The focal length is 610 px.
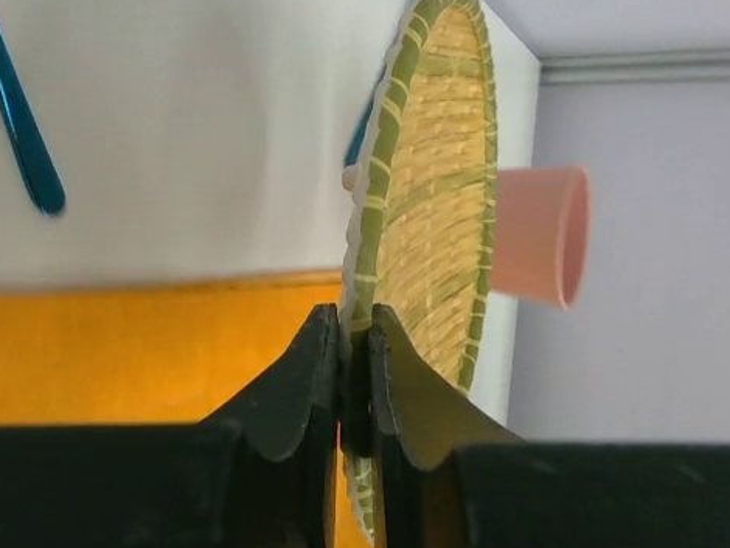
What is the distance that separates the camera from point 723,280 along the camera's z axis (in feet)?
2.283

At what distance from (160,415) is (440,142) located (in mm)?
160

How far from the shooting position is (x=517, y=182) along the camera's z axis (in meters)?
0.361

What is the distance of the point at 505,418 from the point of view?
0.794m

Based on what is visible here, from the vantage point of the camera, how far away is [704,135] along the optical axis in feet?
2.273

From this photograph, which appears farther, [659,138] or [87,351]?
[659,138]

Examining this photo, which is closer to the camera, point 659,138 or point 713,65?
point 713,65

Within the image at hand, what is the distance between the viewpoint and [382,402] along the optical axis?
0.285ft

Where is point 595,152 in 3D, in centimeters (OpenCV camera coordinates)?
(28.5, -15.0, 75.0)

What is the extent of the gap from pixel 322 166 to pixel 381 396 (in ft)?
0.873

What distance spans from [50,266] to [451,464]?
0.668 feet

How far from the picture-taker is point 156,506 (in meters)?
0.032

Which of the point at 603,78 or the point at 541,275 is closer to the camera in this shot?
the point at 541,275

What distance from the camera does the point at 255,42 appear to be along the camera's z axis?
27.9cm

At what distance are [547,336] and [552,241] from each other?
1.562 feet

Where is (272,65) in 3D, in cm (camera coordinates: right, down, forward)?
(-4.5, -10.2, 29.1)

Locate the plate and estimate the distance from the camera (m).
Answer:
[443,194], 0.223 m

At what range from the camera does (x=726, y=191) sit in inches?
27.06
